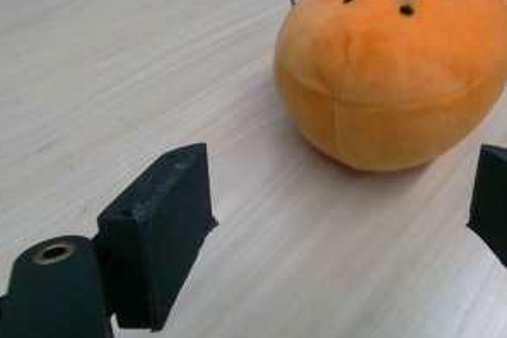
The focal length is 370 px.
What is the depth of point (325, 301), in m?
0.17
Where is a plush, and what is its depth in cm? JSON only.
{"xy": [393, 57], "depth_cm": 15.1}
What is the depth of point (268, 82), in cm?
27.6
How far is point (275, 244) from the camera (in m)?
0.19
